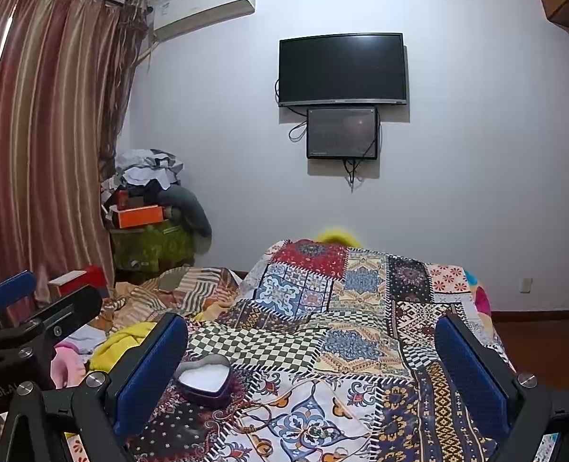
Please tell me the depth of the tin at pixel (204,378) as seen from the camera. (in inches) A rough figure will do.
16

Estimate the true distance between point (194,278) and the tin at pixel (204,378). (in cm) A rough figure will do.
93

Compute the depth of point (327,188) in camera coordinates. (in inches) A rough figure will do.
66

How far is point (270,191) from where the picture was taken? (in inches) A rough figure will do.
71

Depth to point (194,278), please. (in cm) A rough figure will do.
130

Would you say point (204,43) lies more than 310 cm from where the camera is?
No.

